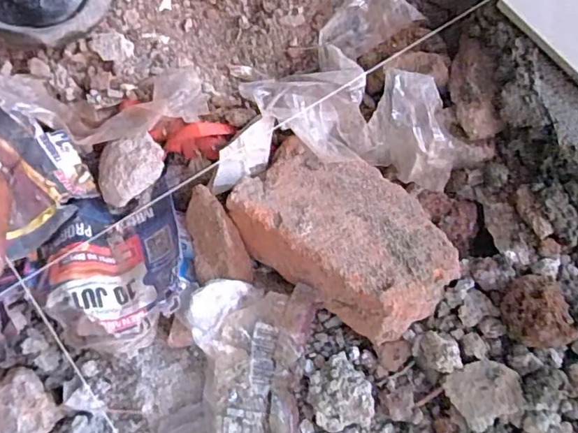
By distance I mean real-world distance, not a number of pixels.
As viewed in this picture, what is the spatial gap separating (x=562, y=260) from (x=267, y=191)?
17.5 centimetres

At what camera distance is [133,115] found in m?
0.32

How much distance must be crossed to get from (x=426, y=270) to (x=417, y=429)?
94 millimetres

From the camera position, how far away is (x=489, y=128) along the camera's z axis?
0.32 meters

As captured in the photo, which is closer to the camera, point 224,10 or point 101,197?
point 101,197

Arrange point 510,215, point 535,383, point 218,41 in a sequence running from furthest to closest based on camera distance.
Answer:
point 218,41 → point 510,215 → point 535,383

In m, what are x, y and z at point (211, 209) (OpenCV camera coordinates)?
(-0.045, -0.004, 0.302)

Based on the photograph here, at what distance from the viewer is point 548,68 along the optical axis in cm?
30.6

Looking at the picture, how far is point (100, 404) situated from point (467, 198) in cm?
25.6

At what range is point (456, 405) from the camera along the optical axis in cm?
28.3

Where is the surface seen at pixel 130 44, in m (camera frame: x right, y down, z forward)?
(-0.109, -0.118, 0.359)

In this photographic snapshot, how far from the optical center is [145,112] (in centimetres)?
31.9

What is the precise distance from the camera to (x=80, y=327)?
0.964 ft

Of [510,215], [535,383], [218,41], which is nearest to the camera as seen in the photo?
[535,383]

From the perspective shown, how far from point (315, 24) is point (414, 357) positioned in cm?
23.9

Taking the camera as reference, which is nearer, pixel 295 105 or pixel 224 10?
pixel 295 105

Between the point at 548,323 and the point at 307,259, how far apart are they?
0.13 m

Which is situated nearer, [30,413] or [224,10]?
[30,413]

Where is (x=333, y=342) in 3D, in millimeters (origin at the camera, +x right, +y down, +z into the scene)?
(27, 76, 315)

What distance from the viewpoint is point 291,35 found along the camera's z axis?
377mm

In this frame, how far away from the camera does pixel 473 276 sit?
30.1 centimetres

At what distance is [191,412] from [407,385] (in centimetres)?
12.4

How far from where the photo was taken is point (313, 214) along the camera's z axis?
29.7cm
